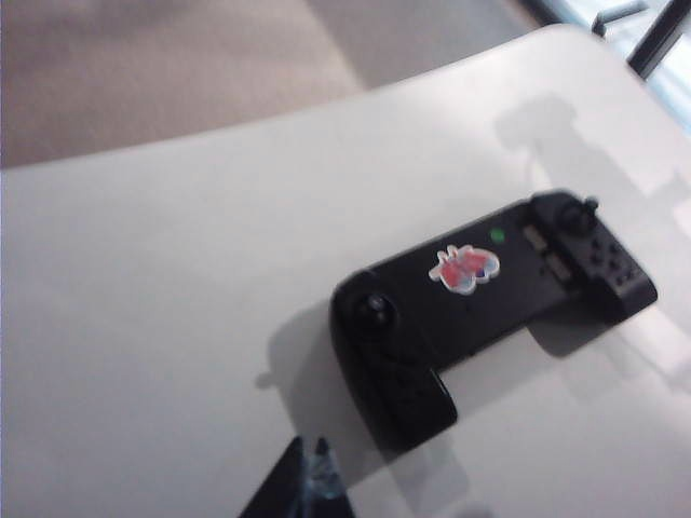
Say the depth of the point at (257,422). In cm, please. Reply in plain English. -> The range from the camera to the point at (257,422) is 29.7 cm.
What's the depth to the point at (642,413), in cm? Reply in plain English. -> In camera coordinates, the point at (642,413) has a depth of 33.7 cm.
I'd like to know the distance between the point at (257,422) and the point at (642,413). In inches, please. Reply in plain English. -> The actual distance between the point at (257,422) and the point at (642,413) is close to 10.2 in.
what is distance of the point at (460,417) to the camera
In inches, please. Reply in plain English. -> From the lens, the point at (460,417) is about 12.5 in away.
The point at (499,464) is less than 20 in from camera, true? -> Yes.
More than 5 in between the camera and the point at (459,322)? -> Yes.
